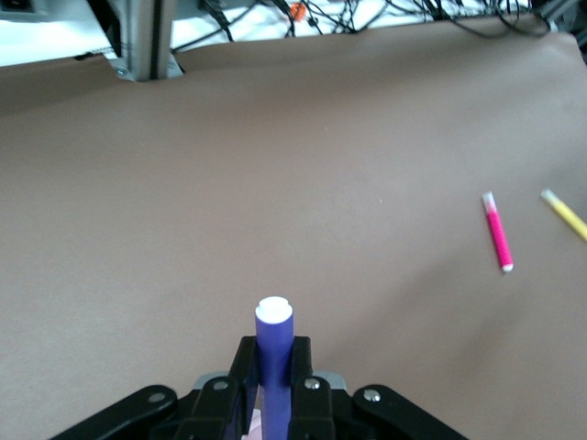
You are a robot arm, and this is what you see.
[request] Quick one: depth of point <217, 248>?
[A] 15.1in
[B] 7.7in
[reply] [A]
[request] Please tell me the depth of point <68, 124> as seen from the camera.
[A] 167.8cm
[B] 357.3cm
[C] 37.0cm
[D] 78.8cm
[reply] [C]
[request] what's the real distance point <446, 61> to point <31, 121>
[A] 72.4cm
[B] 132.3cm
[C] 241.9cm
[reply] [A]
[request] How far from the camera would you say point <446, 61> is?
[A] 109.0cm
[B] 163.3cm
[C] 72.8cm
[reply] [C]
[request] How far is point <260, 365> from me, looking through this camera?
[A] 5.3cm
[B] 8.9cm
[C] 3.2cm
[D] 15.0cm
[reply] [D]
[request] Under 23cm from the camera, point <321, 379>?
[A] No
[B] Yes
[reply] [B]
